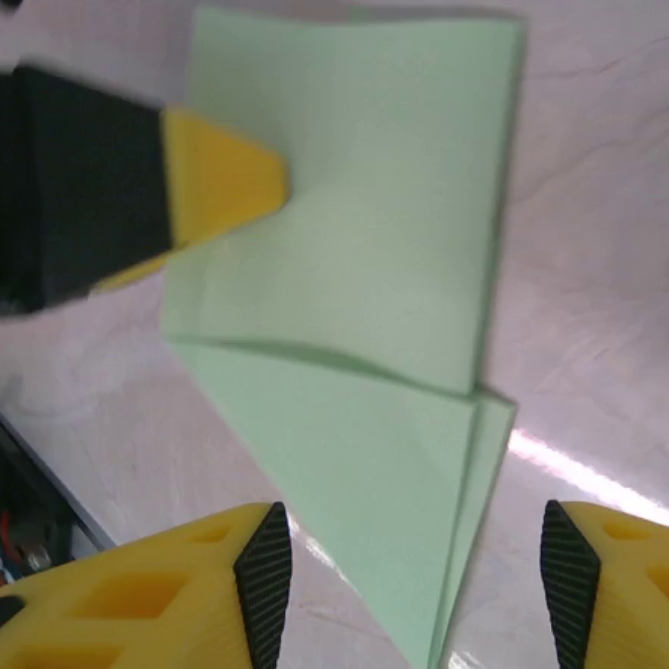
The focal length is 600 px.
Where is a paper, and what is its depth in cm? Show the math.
Pixel: (326, 322)
Endpoints: (332, 556), (349, 26)
Span in pixels = √((349 − 332)² + (556 − 26)²) = 530 px
Actual span ≈ 17.7 cm
Distance from the camera = focal length × actual span / span in pixels = 600 × 17.7 / 530 = 20.0 cm
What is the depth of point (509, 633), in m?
0.171
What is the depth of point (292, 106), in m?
0.189
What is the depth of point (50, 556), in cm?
36.0
